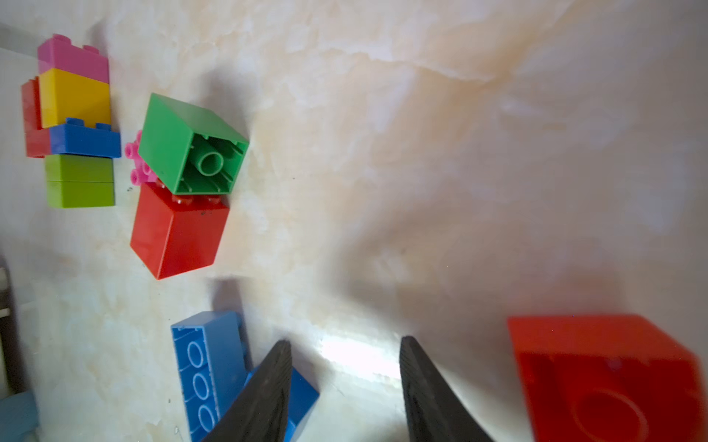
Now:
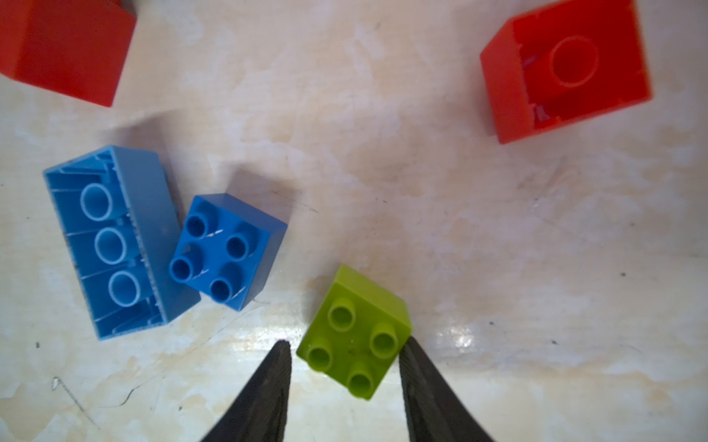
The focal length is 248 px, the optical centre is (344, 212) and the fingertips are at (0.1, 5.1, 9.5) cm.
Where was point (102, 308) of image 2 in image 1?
[194, 424]
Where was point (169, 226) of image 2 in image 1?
[237, 374]
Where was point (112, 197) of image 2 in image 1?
[202, 353]
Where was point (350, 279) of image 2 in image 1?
out of view
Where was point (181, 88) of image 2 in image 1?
[253, 263]
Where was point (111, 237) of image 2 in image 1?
[201, 380]
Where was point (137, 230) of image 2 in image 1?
[213, 383]
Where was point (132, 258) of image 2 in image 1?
[211, 399]
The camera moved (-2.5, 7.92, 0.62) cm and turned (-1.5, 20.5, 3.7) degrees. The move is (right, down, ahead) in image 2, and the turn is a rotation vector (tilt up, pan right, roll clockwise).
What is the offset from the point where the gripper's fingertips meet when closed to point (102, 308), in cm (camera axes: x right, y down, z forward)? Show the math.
Same point in image 1: (194, 424)
Lens distortion: small
Corrected for the turn = (194, 424) rotated by (1.5, -20.5, -3.7) degrees = (60, 500)
Parallax in y = 500 - 308 = 192 px
Pixels from centre = 500 - 212 = 288 px
Depth = (focal length × move down - pixels from centre × move ahead) / parallax = (248 × 7.92 - 288 × 0.62) / 192 = (1964.16 - 178.56) / 192 = 1785.6 / 192 = 9.3 cm
Right of the camera ≈ -9.1 cm
Down from the camera ≈ 3.4 cm
Offset = (right, down, depth) - fingertips = (-9.1, 3.4, 9.3) - (0.1, 5.1, 9.5) = (-9.2, -1.7, -0.2) cm
Would closing now pinch that exact spot? no
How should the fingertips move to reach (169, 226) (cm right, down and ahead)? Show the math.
Same point in image 1: (237, 374)
Lens distortion: small
Corrected for the turn = (237, 374) rotated by (1.5, -20.5, -3.7) degrees = (125, 416)
Parallax in y = 416 - 226 = 190 px
Pixels from centre = 416 - 212 = 204 px
Depth = (focal length × move down - pixels from centre × move ahead) / parallax = (248 × 7.92 - 204 × 0.62) / 190 = (1964.16 - 126.48) / 190 = 1837.68 / 190 = 9.7 cm
Right of the camera = (x - centre x) × depth / focal length = (169 - 344) × 9.7 / 248 = -6.8 cm
Down from the camera = (y - centre y) × depth / focal length = (226 - 212) × 9.7 / 248 = 0.5 cm
Offset = (right, down, depth) - fingertips = (-6.8, 0.5, 9.7) - (0.1, 5.1, 9.5) = (-6.9, -4.6, 0.2) cm
Would closing now pinch that exact spot? no
